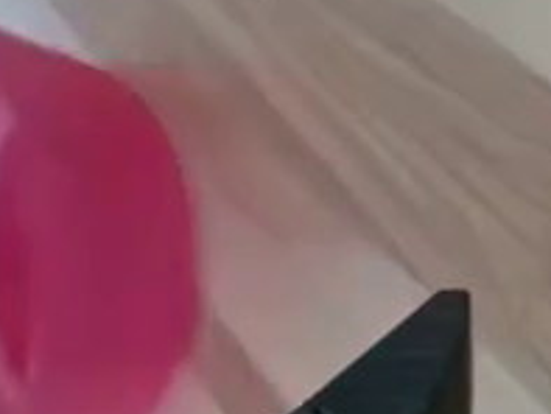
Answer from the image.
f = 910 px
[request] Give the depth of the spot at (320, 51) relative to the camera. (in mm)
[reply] Around 189 millimetres.
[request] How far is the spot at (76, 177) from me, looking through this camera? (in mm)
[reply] 223 millimetres.
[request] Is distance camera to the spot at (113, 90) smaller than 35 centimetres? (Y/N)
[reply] Y
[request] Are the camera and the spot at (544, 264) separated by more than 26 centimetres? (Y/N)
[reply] N
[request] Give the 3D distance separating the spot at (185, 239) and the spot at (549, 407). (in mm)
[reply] About 98 millimetres apart.
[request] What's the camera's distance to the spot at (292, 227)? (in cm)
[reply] The camera is 19.5 centimetres from the spot at (292, 227).
